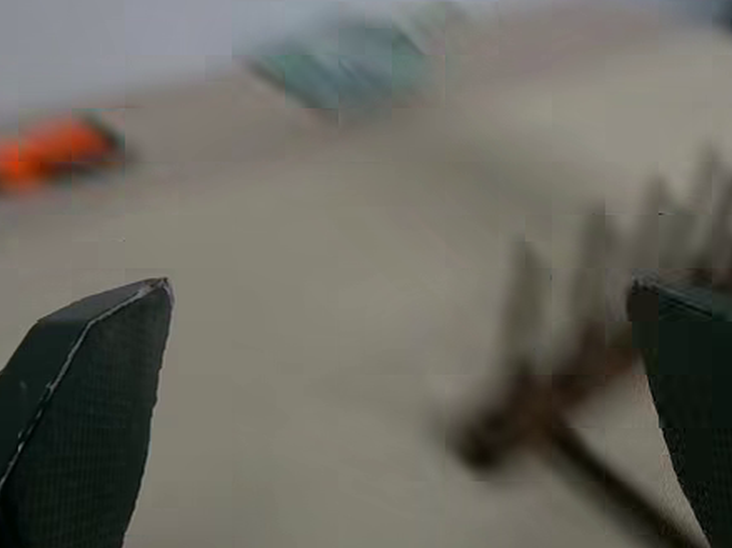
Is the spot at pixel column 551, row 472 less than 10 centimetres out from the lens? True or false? false
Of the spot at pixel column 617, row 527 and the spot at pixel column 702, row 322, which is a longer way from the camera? the spot at pixel column 617, row 527
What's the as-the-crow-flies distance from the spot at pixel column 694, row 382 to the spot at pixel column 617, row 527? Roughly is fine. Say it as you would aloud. eighteen centimetres
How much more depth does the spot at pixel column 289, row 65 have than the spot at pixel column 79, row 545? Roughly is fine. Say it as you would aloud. fifty centimetres
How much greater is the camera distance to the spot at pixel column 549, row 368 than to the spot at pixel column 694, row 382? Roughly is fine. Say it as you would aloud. twenty centimetres
